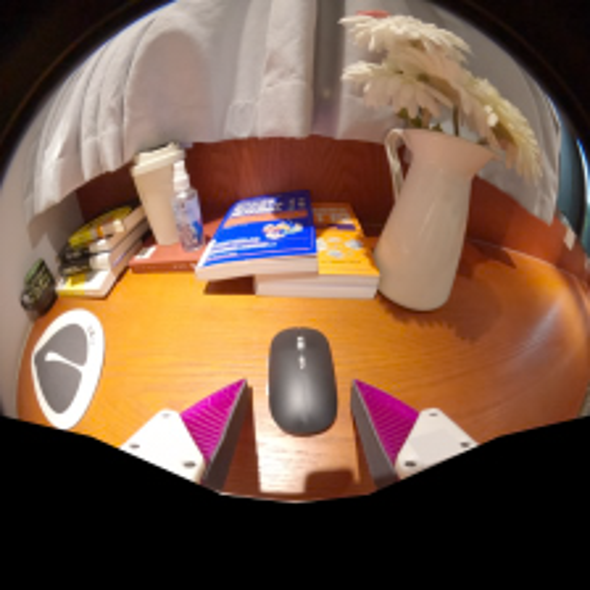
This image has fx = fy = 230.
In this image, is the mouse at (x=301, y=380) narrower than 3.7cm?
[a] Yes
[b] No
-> b
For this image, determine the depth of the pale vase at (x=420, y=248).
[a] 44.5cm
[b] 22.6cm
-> b
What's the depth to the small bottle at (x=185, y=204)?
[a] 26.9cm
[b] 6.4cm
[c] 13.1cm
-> a
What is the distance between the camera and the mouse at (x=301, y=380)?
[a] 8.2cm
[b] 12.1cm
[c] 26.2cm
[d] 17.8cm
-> d
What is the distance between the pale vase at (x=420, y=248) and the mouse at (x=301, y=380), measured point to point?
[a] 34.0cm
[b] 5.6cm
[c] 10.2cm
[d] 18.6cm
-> d
